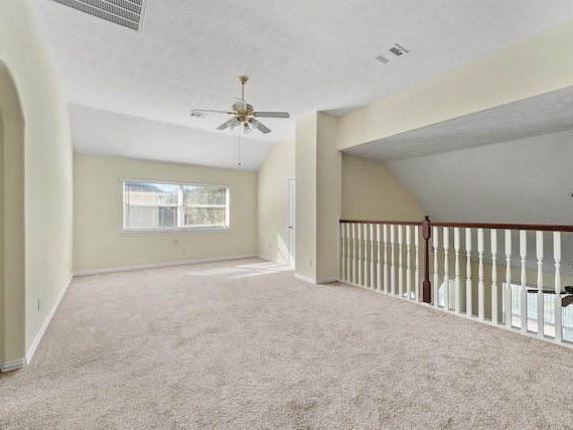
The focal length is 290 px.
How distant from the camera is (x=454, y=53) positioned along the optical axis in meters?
2.80

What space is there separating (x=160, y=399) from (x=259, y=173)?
6189 millimetres

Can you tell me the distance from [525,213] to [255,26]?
509cm

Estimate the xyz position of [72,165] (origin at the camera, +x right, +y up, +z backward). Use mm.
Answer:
(-3786, 875, -5158)

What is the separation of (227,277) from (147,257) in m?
2.13

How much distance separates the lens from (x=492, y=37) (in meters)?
2.54

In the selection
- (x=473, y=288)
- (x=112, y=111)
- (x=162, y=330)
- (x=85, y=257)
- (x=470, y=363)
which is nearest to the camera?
(x=470, y=363)

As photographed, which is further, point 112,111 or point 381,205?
point 381,205

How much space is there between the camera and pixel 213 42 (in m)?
2.70

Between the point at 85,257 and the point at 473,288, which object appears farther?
the point at 473,288

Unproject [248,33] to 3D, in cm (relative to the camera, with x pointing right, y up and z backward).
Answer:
(-34, 161, -256)

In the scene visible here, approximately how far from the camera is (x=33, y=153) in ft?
8.01

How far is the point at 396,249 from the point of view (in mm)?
5595

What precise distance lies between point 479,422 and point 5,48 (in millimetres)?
3444

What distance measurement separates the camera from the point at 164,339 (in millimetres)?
2602

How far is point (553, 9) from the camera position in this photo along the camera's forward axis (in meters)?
2.18

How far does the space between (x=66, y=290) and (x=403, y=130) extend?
5272 millimetres

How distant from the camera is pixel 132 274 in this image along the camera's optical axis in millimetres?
5497

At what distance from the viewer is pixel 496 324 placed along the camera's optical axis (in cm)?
279

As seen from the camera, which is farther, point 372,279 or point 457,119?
point 372,279

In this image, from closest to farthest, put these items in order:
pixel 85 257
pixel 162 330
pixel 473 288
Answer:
pixel 162 330, pixel 85 257, pixel 473 288

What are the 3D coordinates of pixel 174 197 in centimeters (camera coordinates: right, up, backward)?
(-252, 39, -654)

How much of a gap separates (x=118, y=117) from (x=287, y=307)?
4.13 meters
